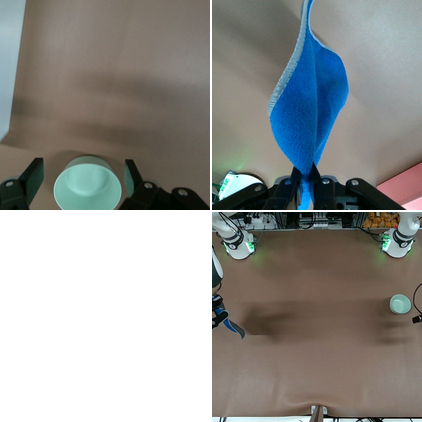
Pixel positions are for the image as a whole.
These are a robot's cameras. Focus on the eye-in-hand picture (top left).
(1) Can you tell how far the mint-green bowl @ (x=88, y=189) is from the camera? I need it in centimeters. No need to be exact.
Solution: Its depth is about 34 centimeters.
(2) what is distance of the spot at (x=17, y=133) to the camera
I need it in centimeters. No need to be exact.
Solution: I'd say 30 centimeters.
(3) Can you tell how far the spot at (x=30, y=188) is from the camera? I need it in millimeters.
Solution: About 119 millimeters.
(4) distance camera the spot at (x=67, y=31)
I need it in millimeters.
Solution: I'd say 264 millimeters.
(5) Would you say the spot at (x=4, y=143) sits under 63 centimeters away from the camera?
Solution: yes
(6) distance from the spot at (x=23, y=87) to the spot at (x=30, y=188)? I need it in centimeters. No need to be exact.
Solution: Roughly 20 centimeters in a straight line.
